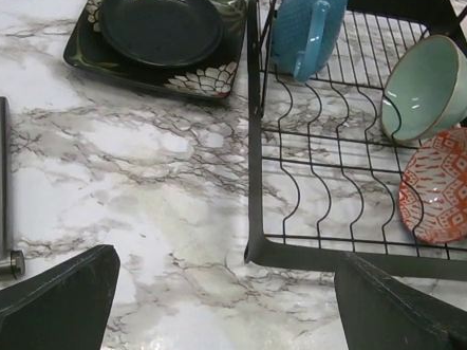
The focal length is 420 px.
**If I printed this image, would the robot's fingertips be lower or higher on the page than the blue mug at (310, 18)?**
The robot's fingertips are lower in the image.

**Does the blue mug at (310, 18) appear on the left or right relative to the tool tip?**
Right for the blue mug at (310, 18).

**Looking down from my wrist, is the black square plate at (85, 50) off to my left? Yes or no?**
Yes.

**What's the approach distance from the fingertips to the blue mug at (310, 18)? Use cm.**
Around 35.7 cm to go.

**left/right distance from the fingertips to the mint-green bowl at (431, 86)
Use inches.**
Estimate: 9.3 in right.

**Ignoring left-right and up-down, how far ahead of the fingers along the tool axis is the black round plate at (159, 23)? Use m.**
That'd be 0.422 m.

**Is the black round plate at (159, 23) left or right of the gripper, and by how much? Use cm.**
Looks like 8.5 cm left.

